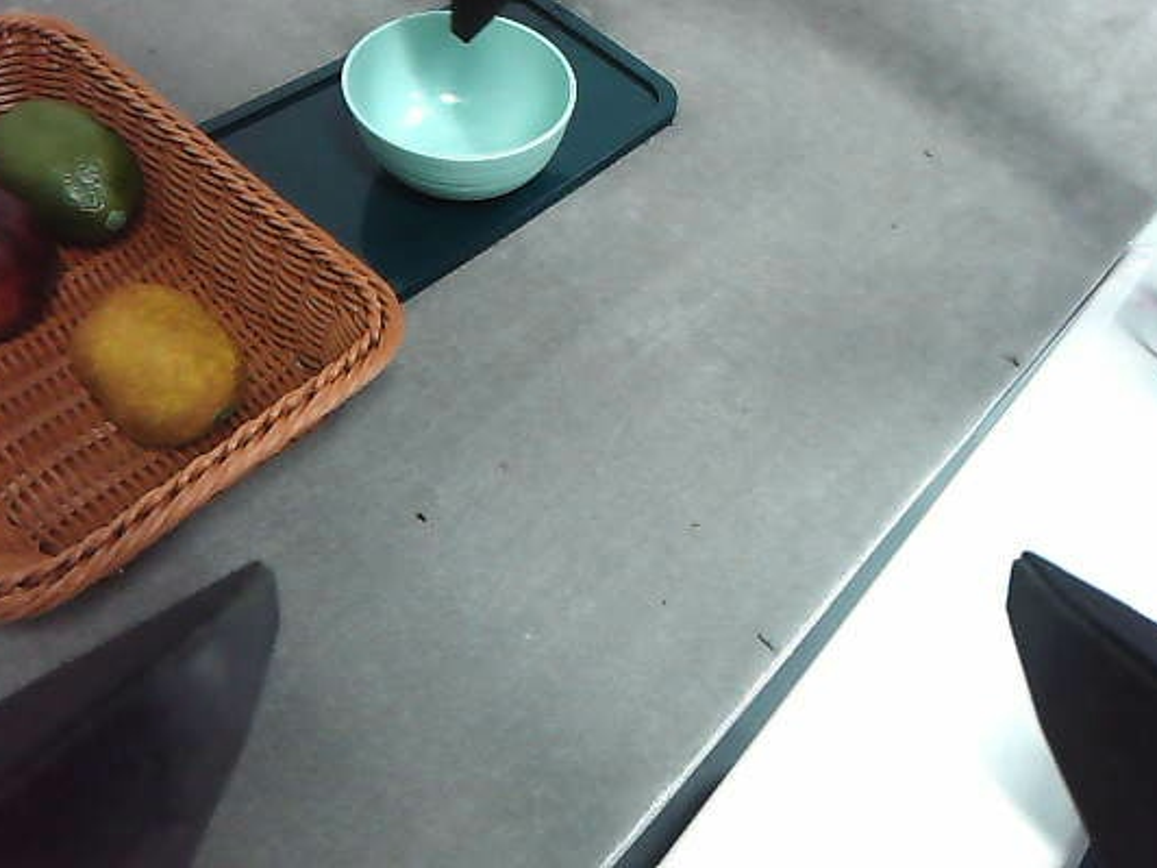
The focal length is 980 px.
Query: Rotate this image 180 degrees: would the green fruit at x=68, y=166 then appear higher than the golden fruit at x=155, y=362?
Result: no
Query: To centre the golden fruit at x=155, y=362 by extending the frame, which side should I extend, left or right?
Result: left
